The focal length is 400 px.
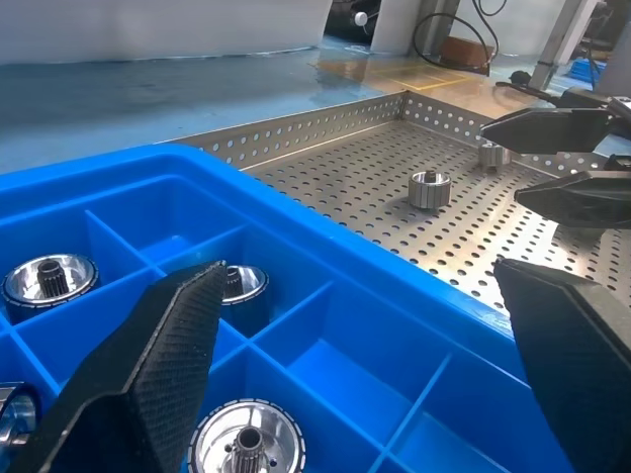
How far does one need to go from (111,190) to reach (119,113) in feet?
0.89

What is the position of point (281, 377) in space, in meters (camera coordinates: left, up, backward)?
(0.013, -0.053, -0.148)

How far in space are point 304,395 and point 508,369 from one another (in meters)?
0.08

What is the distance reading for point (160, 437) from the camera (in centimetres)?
6.5

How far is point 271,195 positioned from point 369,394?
11.0 cm

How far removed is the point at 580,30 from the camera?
2.925 feet

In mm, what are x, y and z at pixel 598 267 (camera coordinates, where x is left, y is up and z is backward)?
(-233, -26, -322)

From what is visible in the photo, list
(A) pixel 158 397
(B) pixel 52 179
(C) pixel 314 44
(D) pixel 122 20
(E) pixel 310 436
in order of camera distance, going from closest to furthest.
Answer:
(A) pixel 158 397, (E) pixel 310 436, (B) pixel 52 179, (D) pixel 122 20, (C) pixel 314 44

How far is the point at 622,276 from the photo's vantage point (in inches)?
12.37

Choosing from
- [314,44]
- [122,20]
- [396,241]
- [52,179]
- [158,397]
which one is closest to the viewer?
[158,397]

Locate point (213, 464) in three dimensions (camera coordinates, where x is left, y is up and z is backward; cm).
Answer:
(3.4, -7.6, -12.9)

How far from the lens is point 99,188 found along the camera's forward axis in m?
0.20

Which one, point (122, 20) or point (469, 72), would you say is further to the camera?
point (469, 72)

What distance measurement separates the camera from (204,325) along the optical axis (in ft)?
0.28

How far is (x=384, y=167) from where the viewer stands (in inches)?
17.24

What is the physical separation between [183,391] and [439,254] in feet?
0.86

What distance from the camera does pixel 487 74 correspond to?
111.6cm

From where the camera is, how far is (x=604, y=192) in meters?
0.19

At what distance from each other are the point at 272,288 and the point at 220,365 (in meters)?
0.07

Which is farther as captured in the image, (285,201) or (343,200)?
(343,200)

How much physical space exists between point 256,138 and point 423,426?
293mm

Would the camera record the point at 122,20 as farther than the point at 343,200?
Yes

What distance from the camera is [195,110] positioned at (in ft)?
1.57
